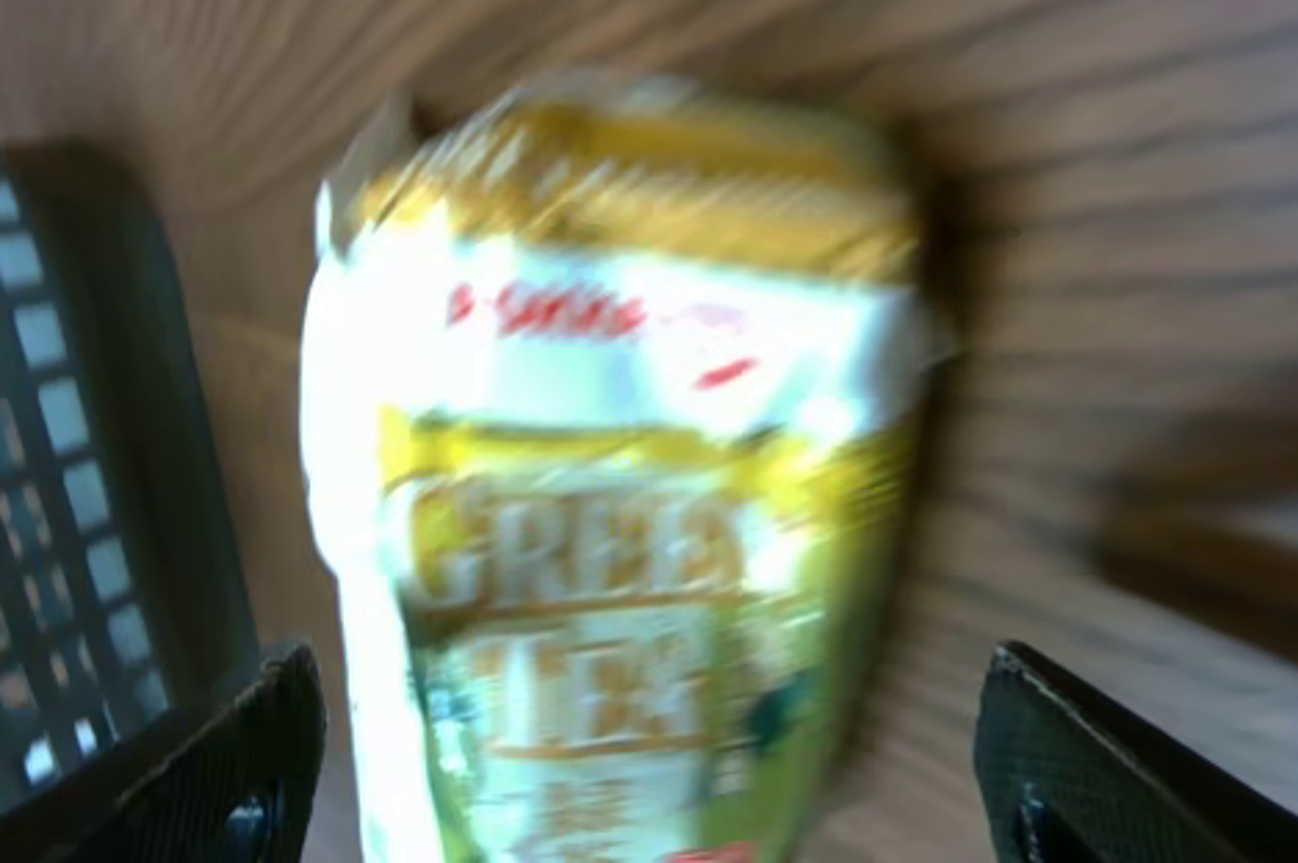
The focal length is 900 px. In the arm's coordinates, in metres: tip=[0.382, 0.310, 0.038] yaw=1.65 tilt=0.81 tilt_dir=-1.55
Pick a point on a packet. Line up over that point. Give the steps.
Packet: at (629, 532)
Spot straight below the gripper: (759, 612)
Error right in the image ≈ -0.011 m
Error up in the image ≈ 0.011 m
Image right, in the arm's axes = (cos(yaw), sin(yaw)) = (cos(1.65), sin(1.65)) = (-0.079, 0.997)
Image up, in the arm's axes = (-sin(yaw), cos(yaw)) = (-0.997, -0.079)
Move = error right × image right + error up × image up = -0.011 × (-0.079, 0.997) + 0.011 × (-0.997, -0.079) = (-0.010, -0.012) m
Goal = tip + move = (0.382, 0.310) + (-0.010, -0.012) = (0.372, 0.298) m
Distance to move = √((-0.010)² + (-0.012)²) = 0.016 m
Lined up to begin with (within 0.02 m)? 0.016 < 0.02, so yes
